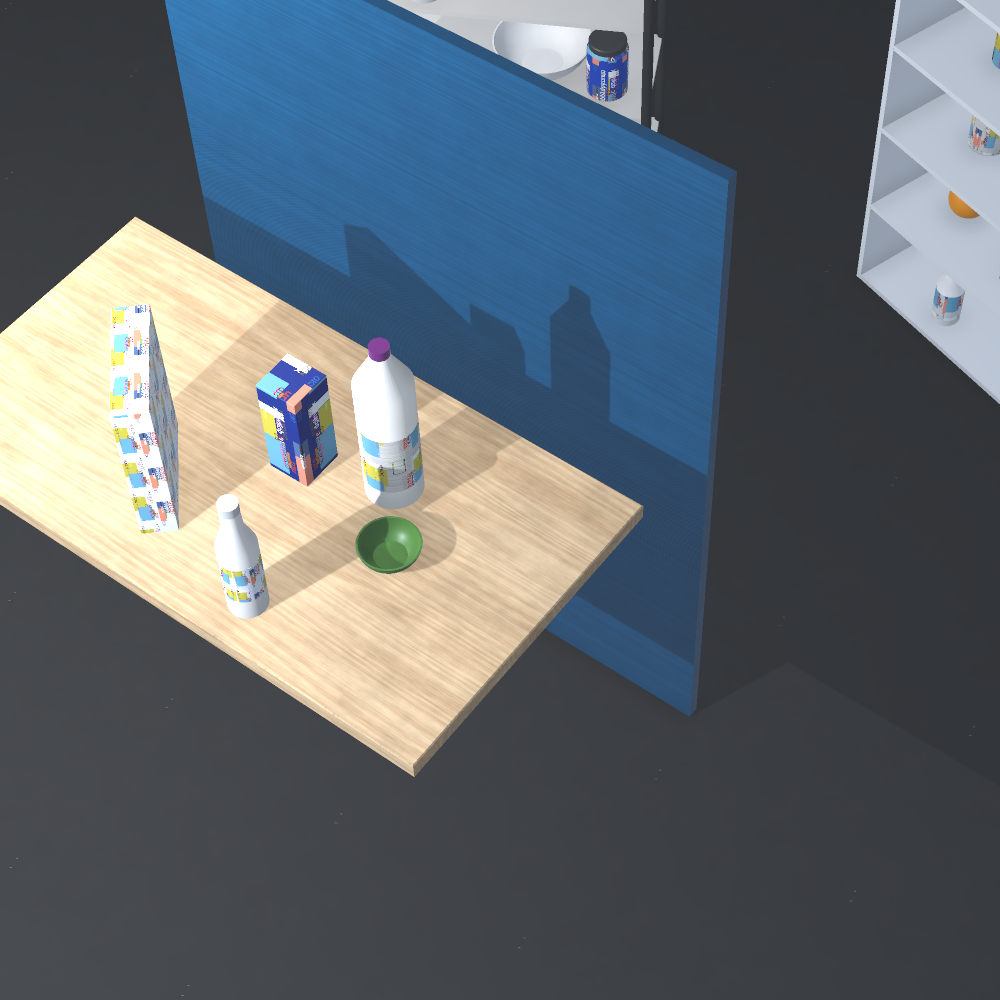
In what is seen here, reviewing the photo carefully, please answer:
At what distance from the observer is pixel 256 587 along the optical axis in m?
3.06

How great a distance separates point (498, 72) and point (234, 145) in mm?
707

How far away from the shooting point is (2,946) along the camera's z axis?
12.083 feet

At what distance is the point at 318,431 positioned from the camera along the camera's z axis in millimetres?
3195

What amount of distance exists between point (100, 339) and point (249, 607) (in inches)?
23.29

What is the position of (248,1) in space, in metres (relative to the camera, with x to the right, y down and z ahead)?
(-0.371, -0.735, 3.264)

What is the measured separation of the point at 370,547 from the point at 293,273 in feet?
2.41

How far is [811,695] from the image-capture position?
392.7cm

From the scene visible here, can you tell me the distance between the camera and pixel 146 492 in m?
3.13

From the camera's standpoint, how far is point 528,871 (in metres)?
3.74

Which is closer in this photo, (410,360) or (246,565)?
(246,565)

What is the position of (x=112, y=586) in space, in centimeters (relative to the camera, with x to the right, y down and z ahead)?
(-72.0, 16.1, 411.6)

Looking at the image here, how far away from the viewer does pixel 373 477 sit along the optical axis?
3.17 metres

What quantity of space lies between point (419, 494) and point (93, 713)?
102.3cm

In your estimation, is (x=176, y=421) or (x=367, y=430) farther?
(x=176, y=421)

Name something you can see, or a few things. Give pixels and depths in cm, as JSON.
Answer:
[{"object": "bowl", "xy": [389, 544], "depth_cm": 317.7}]

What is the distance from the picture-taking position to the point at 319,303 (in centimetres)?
374.1

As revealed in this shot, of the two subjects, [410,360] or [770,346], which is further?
[770,346]
